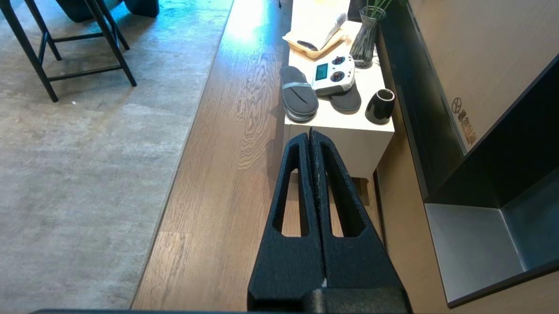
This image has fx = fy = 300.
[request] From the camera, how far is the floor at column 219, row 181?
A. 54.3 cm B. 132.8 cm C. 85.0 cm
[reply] B
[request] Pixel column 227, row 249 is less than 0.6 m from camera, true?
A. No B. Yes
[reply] A
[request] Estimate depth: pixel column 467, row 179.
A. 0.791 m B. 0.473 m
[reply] A
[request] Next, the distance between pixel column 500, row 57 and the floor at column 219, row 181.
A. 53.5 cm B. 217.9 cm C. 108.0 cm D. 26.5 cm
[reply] C
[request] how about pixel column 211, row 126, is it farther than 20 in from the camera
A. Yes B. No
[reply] A
